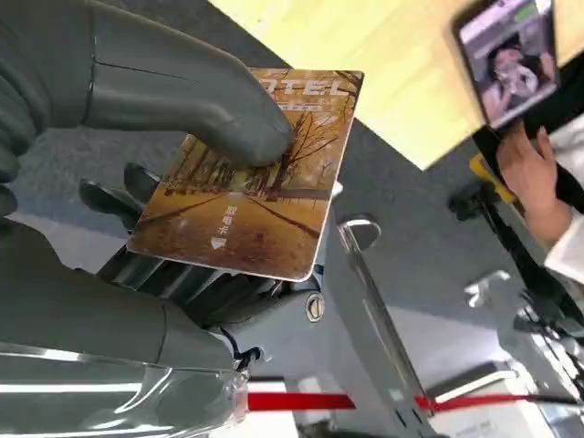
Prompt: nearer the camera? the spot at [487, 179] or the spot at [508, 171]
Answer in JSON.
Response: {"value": "spot at [508, 171]"}

